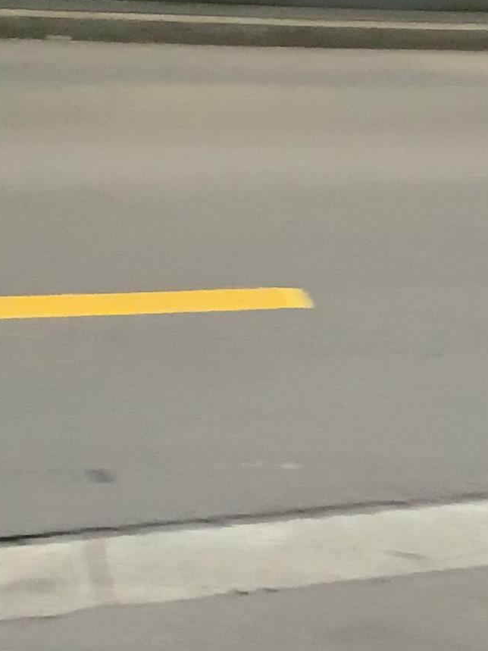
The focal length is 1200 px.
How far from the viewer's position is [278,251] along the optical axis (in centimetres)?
410

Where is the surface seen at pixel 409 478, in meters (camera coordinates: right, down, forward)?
(0.39, 0.36, 2.84)

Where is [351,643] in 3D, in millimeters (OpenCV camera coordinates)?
(195, 574, 2138)

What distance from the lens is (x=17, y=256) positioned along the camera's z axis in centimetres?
398

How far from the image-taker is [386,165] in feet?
16.3

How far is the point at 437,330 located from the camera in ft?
11.9

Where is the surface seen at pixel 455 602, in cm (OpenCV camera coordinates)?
(40, 53, 227)

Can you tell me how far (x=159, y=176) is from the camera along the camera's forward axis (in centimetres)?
470

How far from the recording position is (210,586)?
2.30 meters

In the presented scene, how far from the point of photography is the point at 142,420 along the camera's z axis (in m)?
3.05

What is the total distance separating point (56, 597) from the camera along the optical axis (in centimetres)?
224

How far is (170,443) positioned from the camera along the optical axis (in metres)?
2.96
